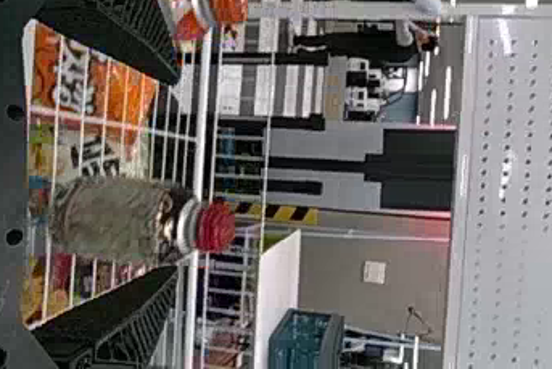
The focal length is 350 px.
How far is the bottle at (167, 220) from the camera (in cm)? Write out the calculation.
Real span ≈ 13.3 cm
Endpoints: (49, 220), (234, 220)
Apparent span = 234 − 49 = 185 px
Distance from the camera = focal length × real span ÷ apparent span = 350 × 13.3 ÷ 185 = 25.2 cm
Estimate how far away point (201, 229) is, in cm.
25.5
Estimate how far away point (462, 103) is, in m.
0.424
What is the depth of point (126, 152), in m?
0.489
